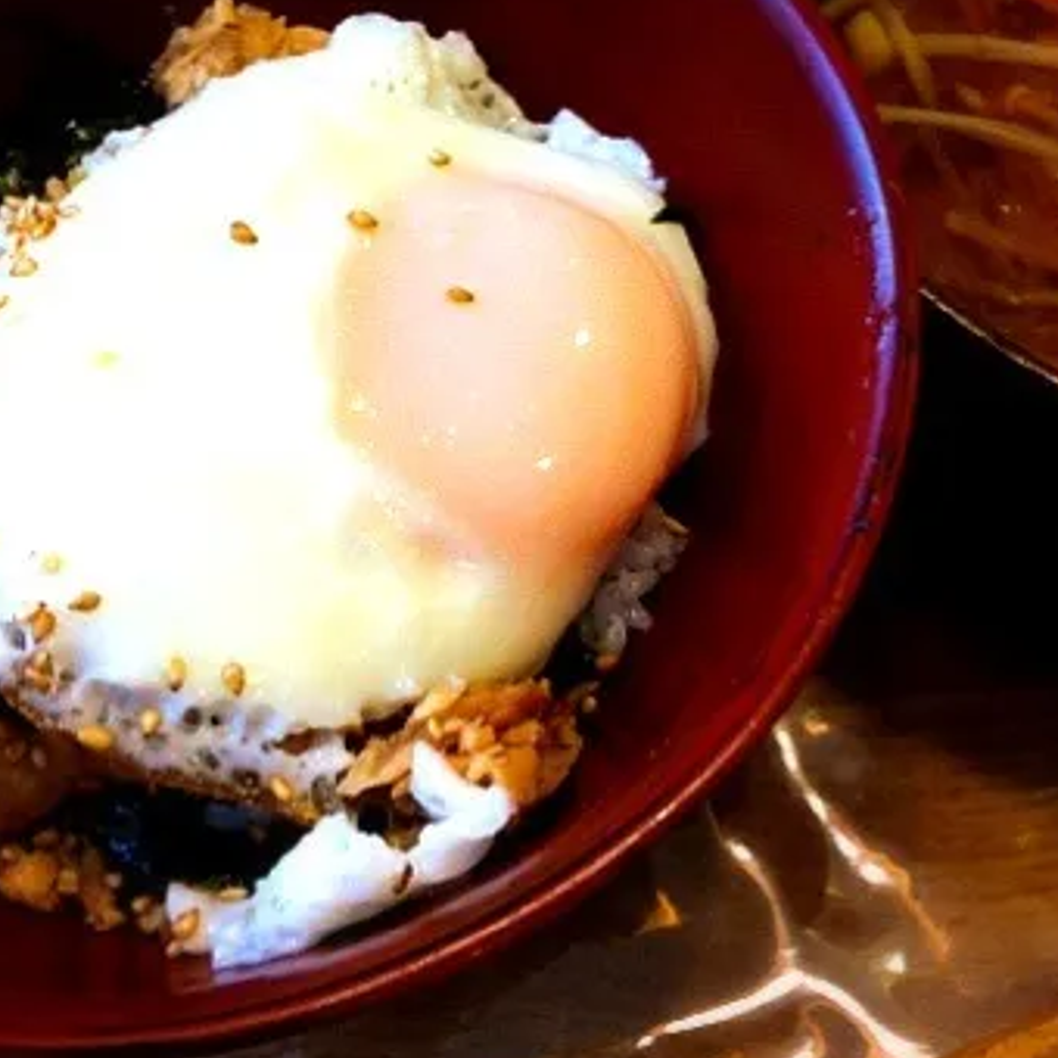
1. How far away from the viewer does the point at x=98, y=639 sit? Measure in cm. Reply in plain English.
Somewhere near 32.3 cm.
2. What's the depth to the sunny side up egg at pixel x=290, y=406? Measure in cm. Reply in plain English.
The sunny side up egg at pixel x=290, y=406 sits about 32.8 cm away.
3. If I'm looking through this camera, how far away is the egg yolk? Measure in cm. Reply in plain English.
33.3 cm from the camera.
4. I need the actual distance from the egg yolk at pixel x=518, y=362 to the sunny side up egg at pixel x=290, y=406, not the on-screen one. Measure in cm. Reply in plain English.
Somewhere around 2.6 cm.
